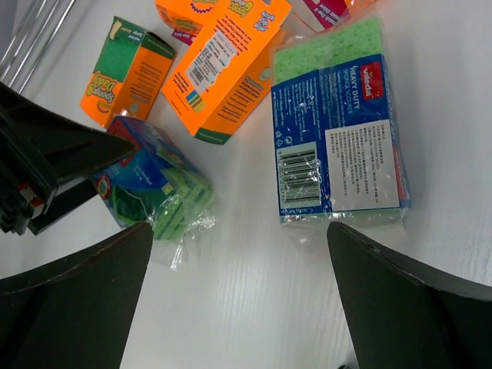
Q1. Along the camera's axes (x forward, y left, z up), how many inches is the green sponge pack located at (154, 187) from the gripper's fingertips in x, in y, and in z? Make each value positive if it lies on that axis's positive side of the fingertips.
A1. (4.6, 3.0, 0.8)

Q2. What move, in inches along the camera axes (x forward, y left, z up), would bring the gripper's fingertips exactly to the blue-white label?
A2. (1.2, -2.3, 1.4)

